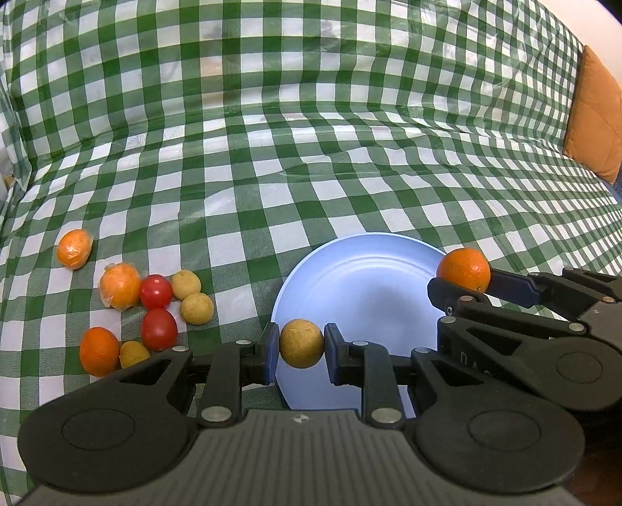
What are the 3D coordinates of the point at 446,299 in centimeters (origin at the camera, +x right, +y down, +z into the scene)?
(8.3, 2.4, 15.2)

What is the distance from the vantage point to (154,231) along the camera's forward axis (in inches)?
10.05

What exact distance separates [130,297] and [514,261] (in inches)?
16.22

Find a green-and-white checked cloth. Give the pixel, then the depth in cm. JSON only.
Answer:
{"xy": [311, 175], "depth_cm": 32.3}

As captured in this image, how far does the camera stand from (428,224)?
303mm

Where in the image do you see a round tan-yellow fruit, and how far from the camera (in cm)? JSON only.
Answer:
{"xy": [301, 343], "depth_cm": 13.3}

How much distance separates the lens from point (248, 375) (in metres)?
0.096

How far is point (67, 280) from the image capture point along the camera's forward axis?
0.688 ft

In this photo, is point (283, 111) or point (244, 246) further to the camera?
point (283, 111)

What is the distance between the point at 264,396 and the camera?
0.184 m

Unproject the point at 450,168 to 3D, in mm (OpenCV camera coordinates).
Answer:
(218, -135, 375)

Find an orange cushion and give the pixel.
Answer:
(595, 117)

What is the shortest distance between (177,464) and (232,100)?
449 millimetres

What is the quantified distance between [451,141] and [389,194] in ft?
0.691

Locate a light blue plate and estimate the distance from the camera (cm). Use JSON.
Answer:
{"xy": [369, 288], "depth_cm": 24.3}

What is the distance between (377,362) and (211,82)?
1.385 ft

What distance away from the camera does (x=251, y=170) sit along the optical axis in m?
0.326

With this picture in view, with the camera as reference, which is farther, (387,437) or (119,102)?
(119,102)

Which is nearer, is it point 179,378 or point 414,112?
point 179,378

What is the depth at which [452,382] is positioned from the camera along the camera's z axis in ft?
0.249

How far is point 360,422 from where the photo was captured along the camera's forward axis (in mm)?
58
